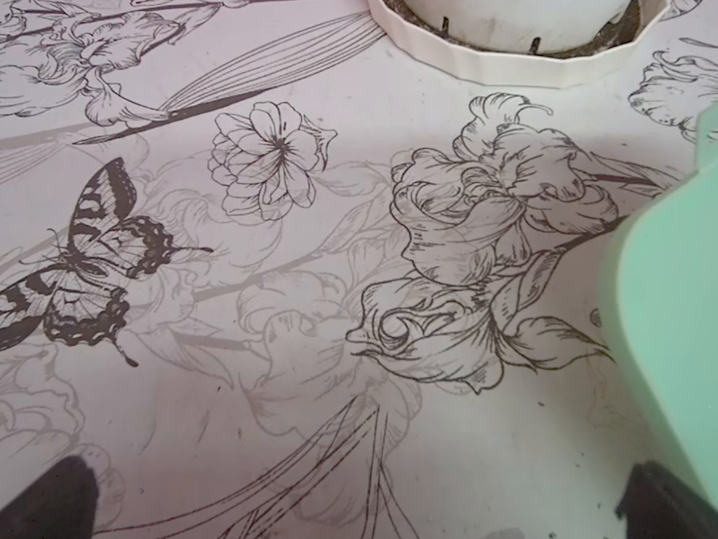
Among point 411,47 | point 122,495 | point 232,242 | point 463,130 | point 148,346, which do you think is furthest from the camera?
point 411,47

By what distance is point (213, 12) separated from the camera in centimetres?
28.4

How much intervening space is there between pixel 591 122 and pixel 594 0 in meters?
0.055

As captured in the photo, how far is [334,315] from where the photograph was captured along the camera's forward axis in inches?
7.74

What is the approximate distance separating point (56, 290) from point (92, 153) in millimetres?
64

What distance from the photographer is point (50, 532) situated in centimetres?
8.9

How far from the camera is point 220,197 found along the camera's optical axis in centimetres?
22.1

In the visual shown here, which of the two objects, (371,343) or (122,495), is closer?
(122,495)

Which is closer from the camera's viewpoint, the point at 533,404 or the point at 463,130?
the point at 533,404

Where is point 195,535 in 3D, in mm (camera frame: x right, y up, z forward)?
(-46, -68, 164)

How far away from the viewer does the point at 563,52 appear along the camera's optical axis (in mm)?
262

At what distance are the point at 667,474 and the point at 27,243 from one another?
21.6 centimetres

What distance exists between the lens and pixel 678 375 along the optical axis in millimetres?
135

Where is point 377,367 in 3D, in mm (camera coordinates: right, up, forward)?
(6, -29, 188)

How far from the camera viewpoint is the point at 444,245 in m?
0.211

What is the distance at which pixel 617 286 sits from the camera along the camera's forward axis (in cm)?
12.9

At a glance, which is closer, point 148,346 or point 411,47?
point 148,346

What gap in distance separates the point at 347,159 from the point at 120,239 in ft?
0.312

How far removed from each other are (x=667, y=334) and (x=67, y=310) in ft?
0.616

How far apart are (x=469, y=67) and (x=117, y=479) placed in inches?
8.25

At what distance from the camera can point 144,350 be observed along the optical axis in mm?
190

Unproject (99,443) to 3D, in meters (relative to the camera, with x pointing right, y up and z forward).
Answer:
(-0.079, -0.048, 0.175)

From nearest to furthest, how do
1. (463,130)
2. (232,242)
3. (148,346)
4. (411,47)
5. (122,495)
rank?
(122,495) → (148,346) → (232,242) → (463,130) → (411,47)
